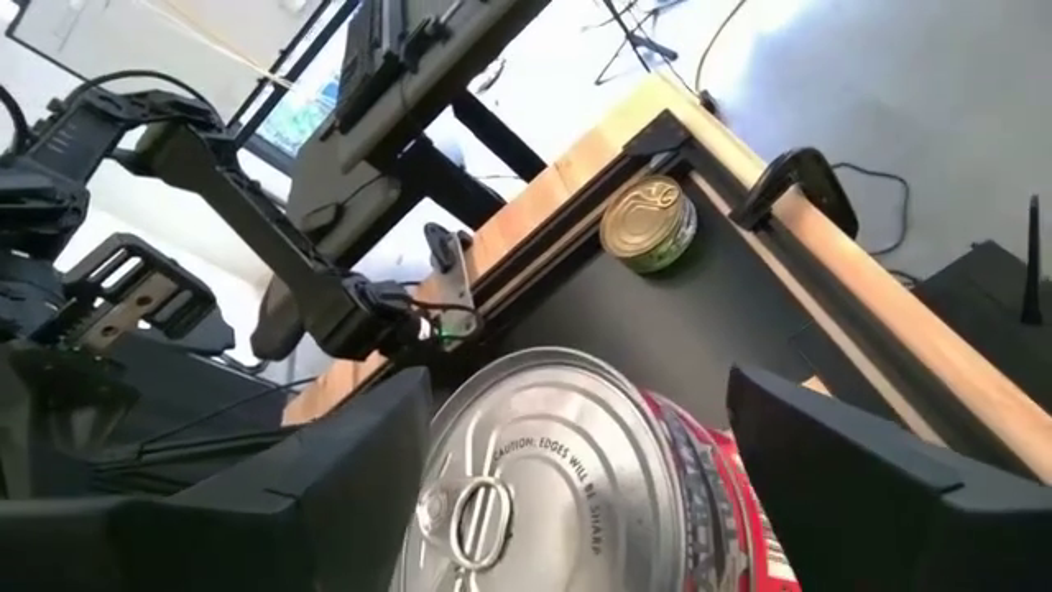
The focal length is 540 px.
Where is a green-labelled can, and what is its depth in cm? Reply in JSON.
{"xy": [648, 222], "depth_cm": 47.9}
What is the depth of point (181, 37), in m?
2.48
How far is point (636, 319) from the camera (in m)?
0.47
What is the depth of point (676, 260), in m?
0.48
